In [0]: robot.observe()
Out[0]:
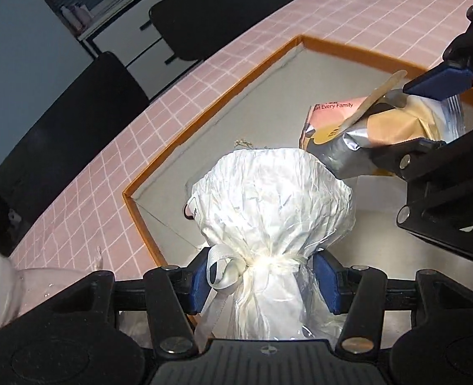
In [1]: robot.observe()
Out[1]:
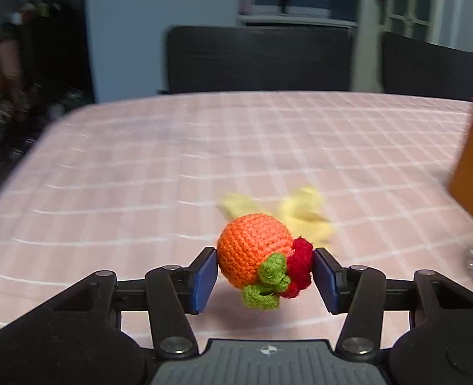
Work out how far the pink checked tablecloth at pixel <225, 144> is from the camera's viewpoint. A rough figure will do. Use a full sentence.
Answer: In camera coordinates, the pink checked tablecloth at pixel <225, 144> has a depth of 41 cm.
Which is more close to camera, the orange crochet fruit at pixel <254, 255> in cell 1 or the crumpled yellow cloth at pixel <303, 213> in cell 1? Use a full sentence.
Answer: Of the orange crochet fruit at pixel <254, 255> in cell 1 and the crumpled yellow cloth at pixel <303, 213> in cell 1, nearest the camera position is the orange crochet fruit.
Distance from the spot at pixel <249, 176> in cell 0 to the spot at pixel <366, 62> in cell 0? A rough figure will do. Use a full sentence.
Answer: The straight-line distance between the spot at pixel <366, 62> in cell 0 and the spot at pixel <249, 176> in cell 0 is 15 cm.
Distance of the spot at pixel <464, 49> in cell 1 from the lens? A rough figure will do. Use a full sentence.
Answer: The spot at pixel <464, 49> in cell 1 is at a depth of 90 cm.
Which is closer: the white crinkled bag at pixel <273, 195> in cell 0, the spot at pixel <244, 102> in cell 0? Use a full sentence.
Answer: Between the spot at pixel <244, 102> in cell 0 and the white crinkled bag at pixel <273, 195> in cell 0, the nearer to the camera turns out to be the white crinkled bag at pixel <273, 195> in cell 0.
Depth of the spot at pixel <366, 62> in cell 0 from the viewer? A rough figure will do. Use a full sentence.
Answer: Along the camera's viewing axis, the spot at pixel <366, 62> in cell 0 is 21 cm out.
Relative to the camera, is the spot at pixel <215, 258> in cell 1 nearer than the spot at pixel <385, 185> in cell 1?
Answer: Yes.
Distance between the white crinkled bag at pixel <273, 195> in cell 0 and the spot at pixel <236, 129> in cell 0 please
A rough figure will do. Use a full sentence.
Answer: A string stretched from the white crinkled bag at pixel <273, 195> in cell 0 to the spot at pixel <236, 129> in cell 0 would measure 15 cm.
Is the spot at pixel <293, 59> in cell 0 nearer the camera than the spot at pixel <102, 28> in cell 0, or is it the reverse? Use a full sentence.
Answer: Of the spot at pixel <102, 28> in cell 0 and the spot at pixel <293, 59> in cell 0, the one nearer the lens is the spot at pixel <293, 59> in cell 0.
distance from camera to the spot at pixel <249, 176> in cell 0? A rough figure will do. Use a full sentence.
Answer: The spot at pixel <249, 176> in cell 0 lies at roughly 14 cm from the camera.
